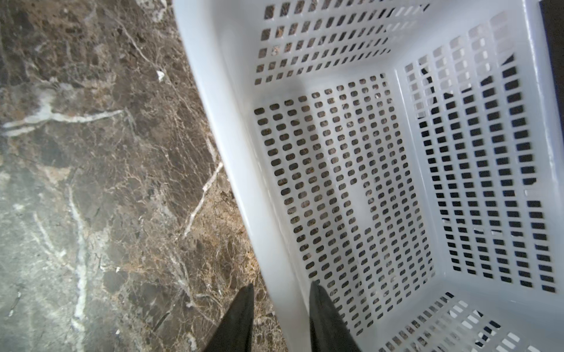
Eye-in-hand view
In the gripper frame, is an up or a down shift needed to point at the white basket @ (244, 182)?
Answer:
up
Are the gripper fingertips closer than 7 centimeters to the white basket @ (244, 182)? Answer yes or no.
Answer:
yes
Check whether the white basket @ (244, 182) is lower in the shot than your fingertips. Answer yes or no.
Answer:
no
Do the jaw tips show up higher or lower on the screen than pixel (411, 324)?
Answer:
higher
